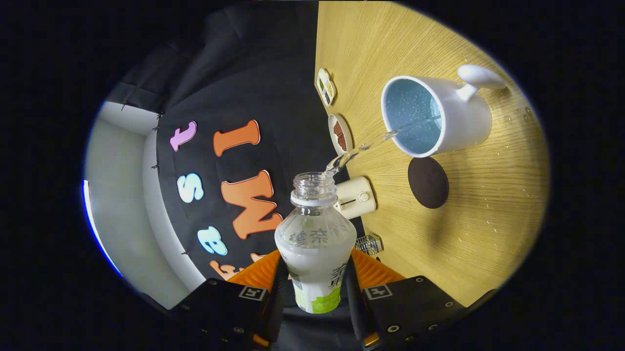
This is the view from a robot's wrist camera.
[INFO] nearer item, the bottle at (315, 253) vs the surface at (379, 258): bottle at (315, 253)
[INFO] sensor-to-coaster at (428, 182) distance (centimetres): 21
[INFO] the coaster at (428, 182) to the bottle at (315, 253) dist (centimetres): 22
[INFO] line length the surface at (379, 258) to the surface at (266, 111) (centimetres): 95
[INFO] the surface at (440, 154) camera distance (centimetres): 17
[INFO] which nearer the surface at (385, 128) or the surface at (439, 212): surface at (439, 212)
